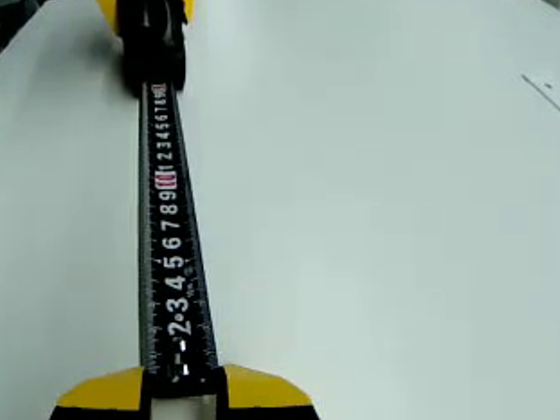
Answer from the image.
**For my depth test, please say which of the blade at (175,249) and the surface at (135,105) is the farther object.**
surface at (135,105)

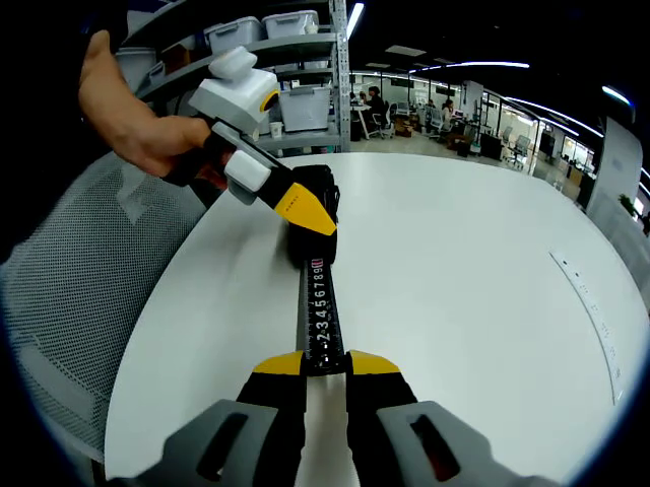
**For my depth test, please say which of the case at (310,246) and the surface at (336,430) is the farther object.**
case at (310,246)

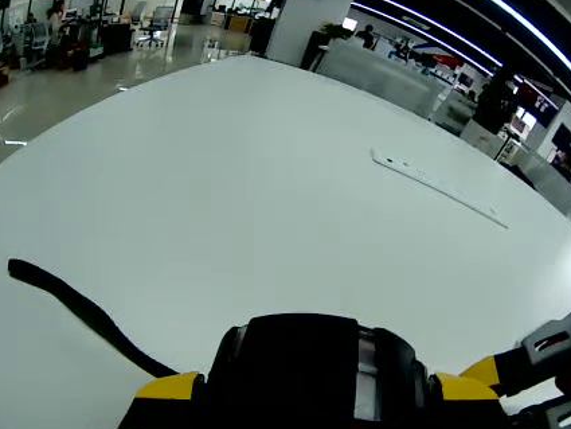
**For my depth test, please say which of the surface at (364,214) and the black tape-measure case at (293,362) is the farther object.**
surface at (364,214)

